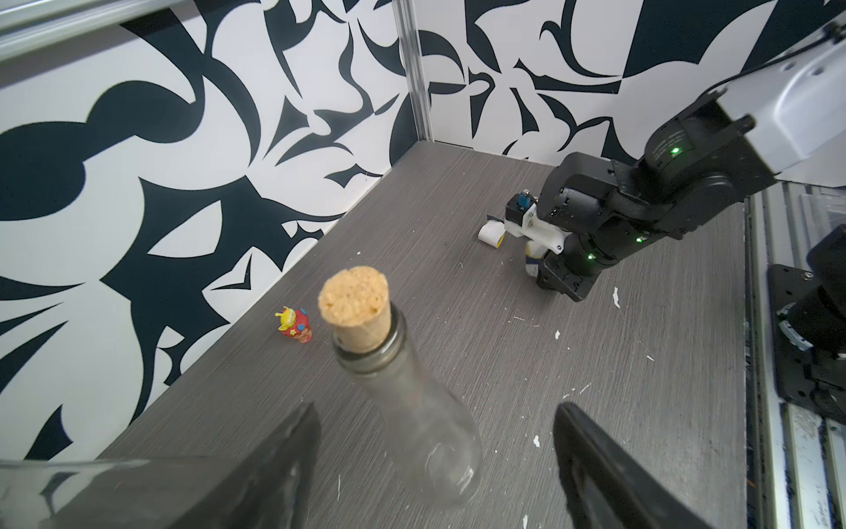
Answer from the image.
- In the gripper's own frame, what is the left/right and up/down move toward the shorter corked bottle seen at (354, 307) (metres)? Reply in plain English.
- The in-plane displacement from the gripper axis to the shorter corked bottle seen at (354, 307) amounts to 0.023 metres to the left and 0.035 metres up.
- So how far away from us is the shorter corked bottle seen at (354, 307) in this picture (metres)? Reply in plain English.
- From the lens, the shorter corked bottle seen at (354, 307) is about 0.089 metres away.
